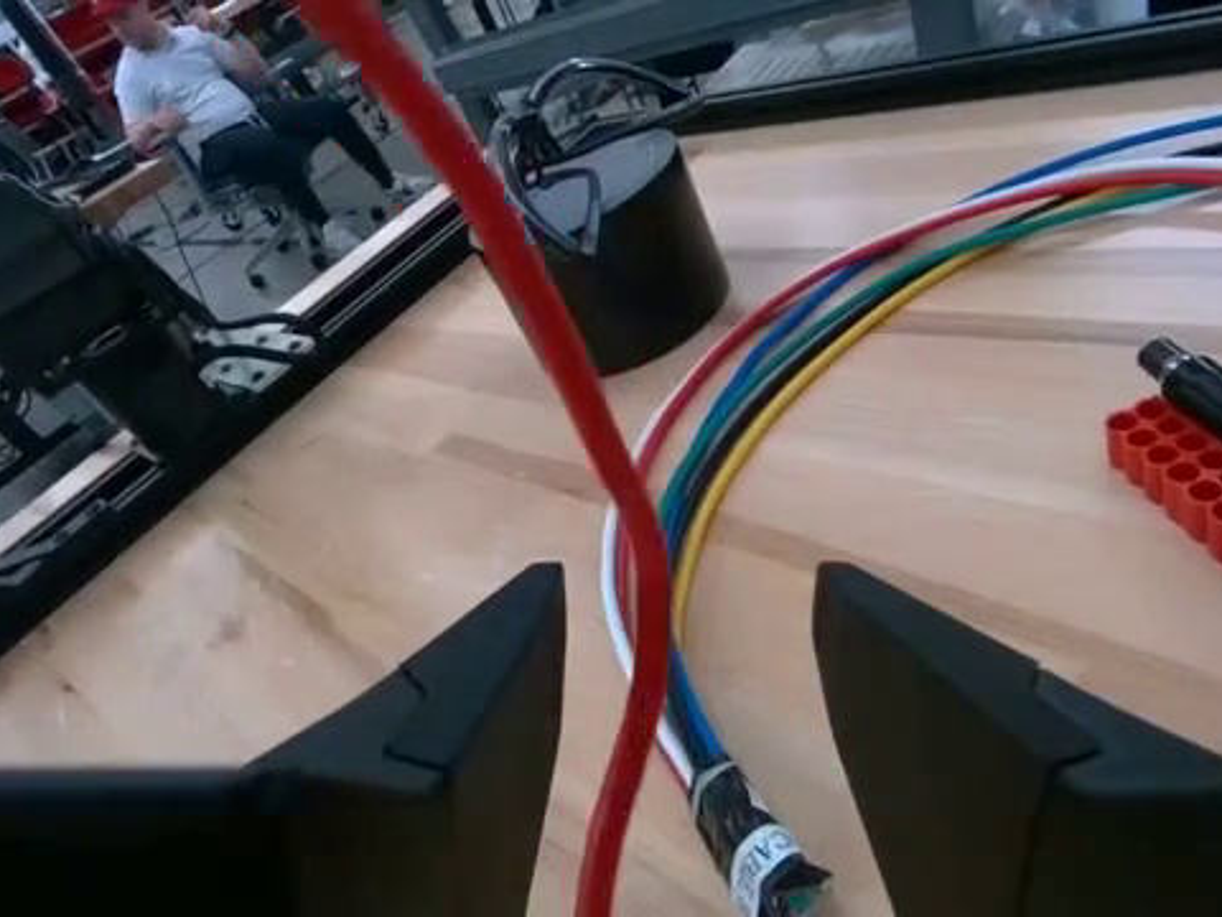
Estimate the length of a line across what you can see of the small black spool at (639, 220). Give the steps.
True size: about 13.9 cm
Endpoints: (562, 64), (695, 331)
Apparent size = sqrt((695 - 562)^2 + (331 - 64)^2) = 298 px
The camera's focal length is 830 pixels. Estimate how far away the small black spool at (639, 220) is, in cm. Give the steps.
Distance = focal length * true size / apparent size = 830 * 13.9 / 298 = 38.7 cm
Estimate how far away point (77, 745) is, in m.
0.347
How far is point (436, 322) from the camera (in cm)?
52.9
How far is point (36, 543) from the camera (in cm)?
45.3
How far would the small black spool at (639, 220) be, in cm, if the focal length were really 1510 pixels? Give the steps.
Distance = focal length * true size / apparent size = 1510 * 13.9 / 298 = 70.4 cm
